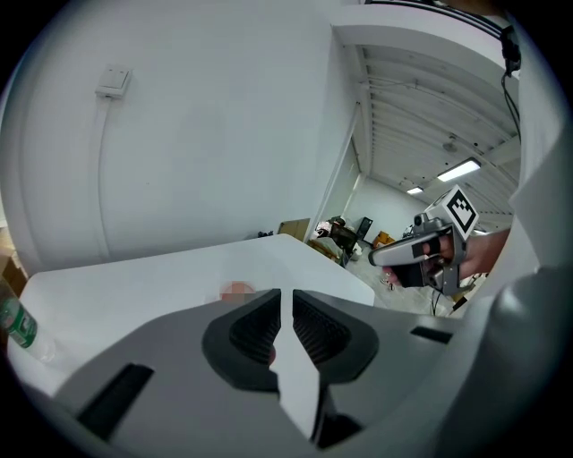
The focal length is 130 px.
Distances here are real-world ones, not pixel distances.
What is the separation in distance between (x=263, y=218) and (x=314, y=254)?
406 mm

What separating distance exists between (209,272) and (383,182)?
6507mm

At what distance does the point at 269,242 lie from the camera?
662 mm

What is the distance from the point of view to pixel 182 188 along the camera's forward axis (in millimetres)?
394

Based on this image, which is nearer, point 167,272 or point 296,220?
point 167,272

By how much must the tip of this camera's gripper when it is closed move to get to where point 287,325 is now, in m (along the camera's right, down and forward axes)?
(-0.005, 0.201, 0.195)

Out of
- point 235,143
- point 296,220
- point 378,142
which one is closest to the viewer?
point 235,143

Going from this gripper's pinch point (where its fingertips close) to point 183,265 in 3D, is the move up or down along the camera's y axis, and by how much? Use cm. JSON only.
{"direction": "down", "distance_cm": 6.6}

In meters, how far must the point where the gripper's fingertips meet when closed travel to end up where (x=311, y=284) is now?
0.404

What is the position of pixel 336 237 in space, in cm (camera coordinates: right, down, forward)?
(84.1, 17.5, 222.2)

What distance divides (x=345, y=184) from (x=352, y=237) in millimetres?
2091

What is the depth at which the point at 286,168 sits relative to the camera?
32.87 inches

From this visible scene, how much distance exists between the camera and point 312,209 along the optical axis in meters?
1.622

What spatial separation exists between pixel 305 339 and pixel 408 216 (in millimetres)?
6804

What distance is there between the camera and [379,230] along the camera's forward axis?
17.012ft

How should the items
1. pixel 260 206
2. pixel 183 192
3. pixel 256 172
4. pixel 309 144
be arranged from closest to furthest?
pixel 183 192
pixel 256 172
pixel 260 206
pixel 309 144

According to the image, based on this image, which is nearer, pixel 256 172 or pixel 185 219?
pixel 185 219

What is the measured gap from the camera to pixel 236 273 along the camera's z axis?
0.414m

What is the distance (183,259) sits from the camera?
37.4cm

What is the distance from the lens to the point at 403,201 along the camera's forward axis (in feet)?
15.033

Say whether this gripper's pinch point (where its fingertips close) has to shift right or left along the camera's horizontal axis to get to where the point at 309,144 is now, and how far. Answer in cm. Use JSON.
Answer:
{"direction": "right", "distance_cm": 16.2}

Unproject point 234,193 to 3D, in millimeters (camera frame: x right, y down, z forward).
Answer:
(-247, -158, 601)

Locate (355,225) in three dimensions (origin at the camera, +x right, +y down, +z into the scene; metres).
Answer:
(3.058, -0.061, 5.608)

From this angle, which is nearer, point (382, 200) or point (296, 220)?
point (296, 220)

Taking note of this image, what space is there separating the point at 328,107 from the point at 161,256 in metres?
1.419

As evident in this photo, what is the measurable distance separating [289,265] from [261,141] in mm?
587

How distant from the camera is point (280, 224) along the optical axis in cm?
110.7
